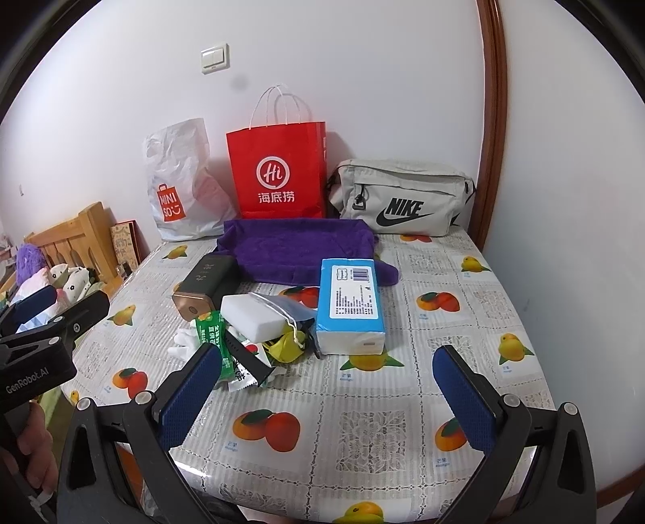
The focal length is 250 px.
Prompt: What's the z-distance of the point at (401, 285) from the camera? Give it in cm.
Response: The camera is 45.7 centimeters from the point at (401, 285).

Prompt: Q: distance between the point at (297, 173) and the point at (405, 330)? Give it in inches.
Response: About 16.8 inches apart.

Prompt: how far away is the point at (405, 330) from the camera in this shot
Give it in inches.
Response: The depth is 14.5 inches.

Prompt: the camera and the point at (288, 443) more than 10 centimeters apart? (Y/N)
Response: Y.

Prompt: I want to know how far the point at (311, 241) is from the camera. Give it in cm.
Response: Maybe 58.5 centimeters.

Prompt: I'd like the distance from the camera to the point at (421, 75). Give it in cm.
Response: 48.2 centimeters.

